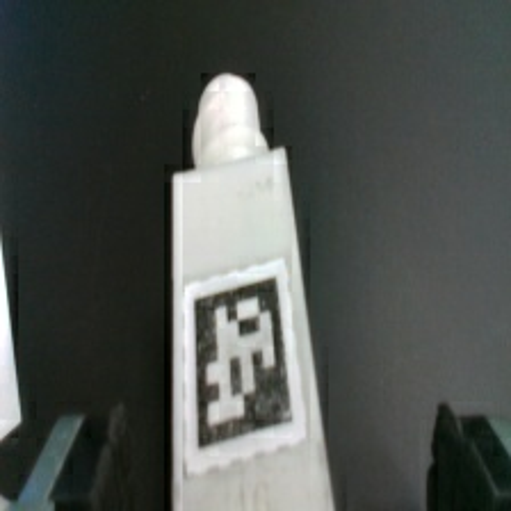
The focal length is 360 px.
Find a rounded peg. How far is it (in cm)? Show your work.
Pixel: (229, 106)
Edge pixels: (194, 125), (259, 110)
Span in pixels = √((259 - 194)² + (125 - 110)²) = 67 px
Real span ≈ 2.0 cm
Distance from the camera = focal length · real span / span in pixels = 360 · 2.0 / 67 = 10.7 cm
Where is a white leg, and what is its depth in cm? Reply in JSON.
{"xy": [238, 309], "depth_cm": 8.1}
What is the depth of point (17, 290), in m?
0.123
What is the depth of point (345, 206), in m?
0.126
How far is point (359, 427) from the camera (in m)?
0.101
